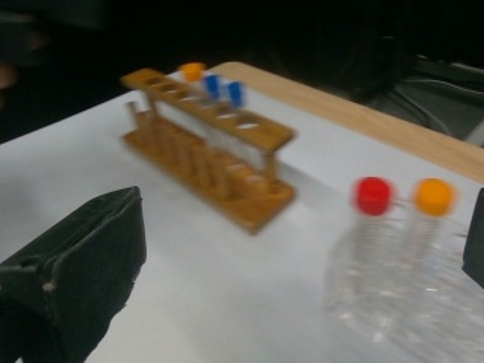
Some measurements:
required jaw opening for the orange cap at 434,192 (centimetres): 1.9
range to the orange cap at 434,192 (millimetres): 176
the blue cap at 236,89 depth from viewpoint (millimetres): 282
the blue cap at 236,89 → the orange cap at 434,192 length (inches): 7.0
